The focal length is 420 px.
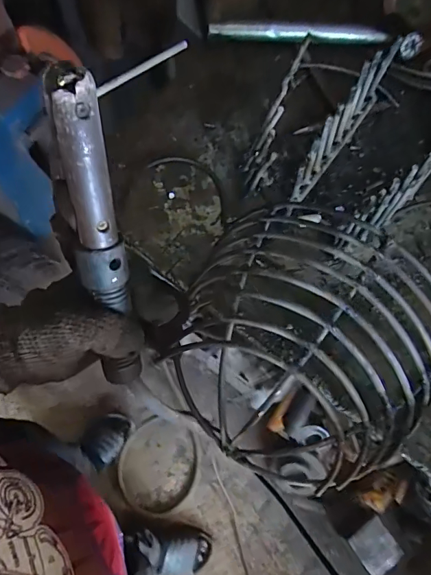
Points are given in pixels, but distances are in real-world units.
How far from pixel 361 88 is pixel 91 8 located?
0.89 meters

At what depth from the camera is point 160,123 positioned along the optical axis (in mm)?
452

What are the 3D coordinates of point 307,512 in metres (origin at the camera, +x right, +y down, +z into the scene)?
(0.243, 0.598, 1.124)

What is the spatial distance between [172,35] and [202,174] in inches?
47.45

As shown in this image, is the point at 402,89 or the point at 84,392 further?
the point at 84,392

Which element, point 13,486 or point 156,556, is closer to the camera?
point 13,486

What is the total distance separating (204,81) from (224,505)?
3.489 feet

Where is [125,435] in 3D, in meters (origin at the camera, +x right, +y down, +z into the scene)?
(-0.244, 0.400, 1.146)

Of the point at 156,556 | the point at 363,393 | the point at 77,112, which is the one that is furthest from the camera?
the point at 156,556

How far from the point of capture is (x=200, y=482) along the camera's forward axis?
45.27 inches

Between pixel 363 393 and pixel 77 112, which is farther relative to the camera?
pixel 363 393

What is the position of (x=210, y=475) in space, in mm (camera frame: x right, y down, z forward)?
(-14, 512, 1155)

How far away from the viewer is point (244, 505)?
1143 millimetres

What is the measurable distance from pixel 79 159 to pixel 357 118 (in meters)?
0.29

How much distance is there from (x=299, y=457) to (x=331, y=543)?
0.23 meters

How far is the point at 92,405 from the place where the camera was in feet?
3.97

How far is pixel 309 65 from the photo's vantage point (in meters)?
0.49

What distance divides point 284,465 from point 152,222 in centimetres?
89.7

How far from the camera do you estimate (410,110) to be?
0.50m

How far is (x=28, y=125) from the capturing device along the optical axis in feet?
3.57

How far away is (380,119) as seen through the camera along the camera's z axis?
493 millimetres

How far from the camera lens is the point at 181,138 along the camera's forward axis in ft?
1.49

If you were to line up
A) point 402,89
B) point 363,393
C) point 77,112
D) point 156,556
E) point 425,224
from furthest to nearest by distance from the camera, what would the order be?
1. point 156,556
2. point 402,89
3. point 425,224
4. point 363,393
5. point 77,112
